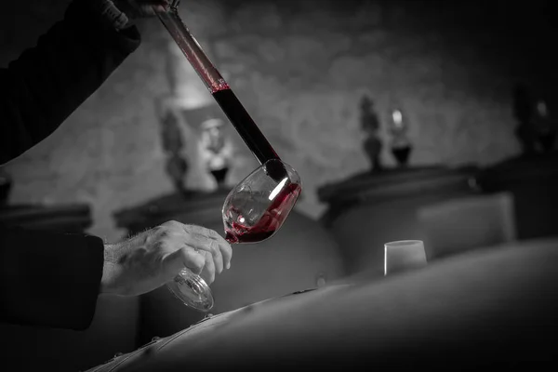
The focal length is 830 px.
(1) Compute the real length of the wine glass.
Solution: It measures roughly 200 mm.
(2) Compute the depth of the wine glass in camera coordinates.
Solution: That's 965 mm.
